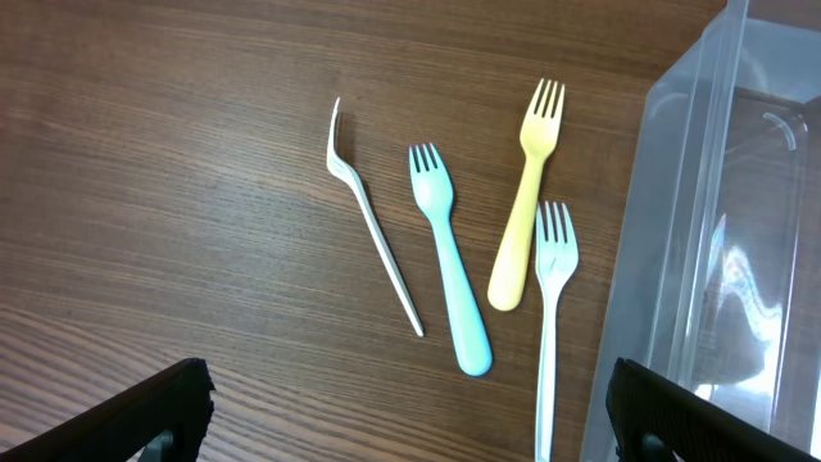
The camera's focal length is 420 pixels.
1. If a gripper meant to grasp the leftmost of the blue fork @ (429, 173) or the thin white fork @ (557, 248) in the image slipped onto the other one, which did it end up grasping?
the thin white fork
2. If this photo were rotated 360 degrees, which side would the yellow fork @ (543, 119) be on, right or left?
right
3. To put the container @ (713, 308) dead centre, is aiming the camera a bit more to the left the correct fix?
no
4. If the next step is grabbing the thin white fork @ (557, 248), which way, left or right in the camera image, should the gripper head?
right
